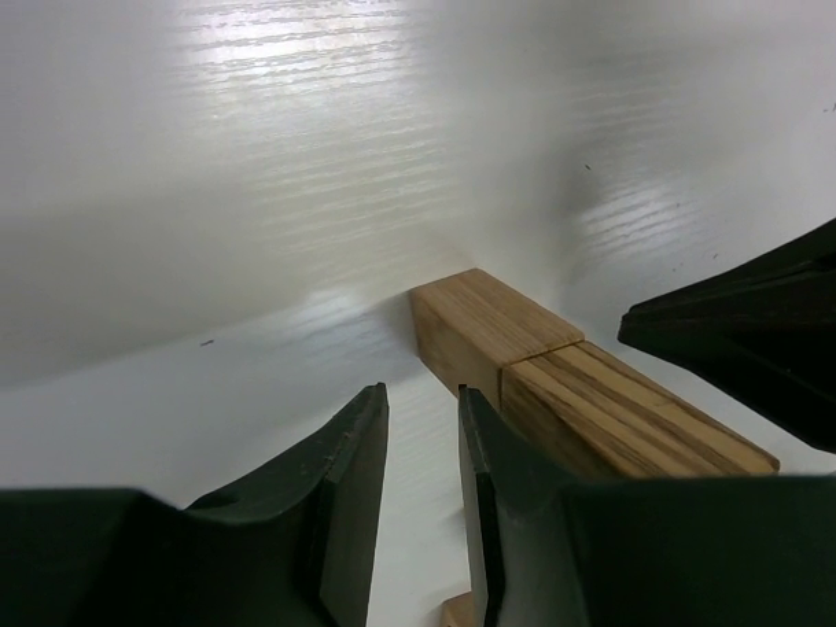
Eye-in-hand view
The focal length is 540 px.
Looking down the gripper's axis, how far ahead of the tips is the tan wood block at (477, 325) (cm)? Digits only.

2.3

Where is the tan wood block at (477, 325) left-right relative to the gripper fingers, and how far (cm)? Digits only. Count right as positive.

+1.7

